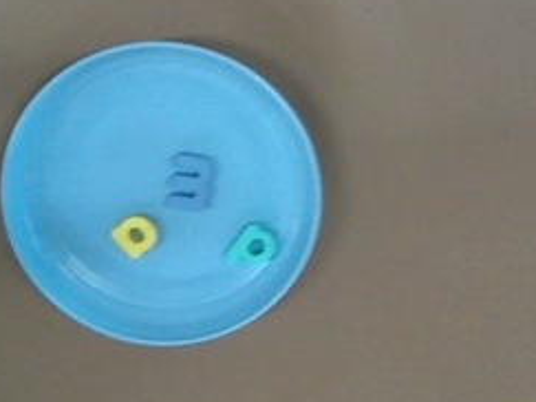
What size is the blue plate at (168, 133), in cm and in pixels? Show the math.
True span ~ 19.8 cm
Edge pixels: (3, 194), (320, 194)
Span in the image = 320 - 3 = 317 px
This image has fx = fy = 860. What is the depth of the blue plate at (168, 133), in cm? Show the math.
Depth = focal length * true span / span in the image = 860 * 19.8 / 317 = 53.7 cm
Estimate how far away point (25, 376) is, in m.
0.583
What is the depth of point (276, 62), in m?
0.540
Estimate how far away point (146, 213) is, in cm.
55.4
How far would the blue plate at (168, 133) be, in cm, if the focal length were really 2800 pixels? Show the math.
Depth = focal length * true span / span in the image = 2800 * 19.8 / 317 = 174.9 cm
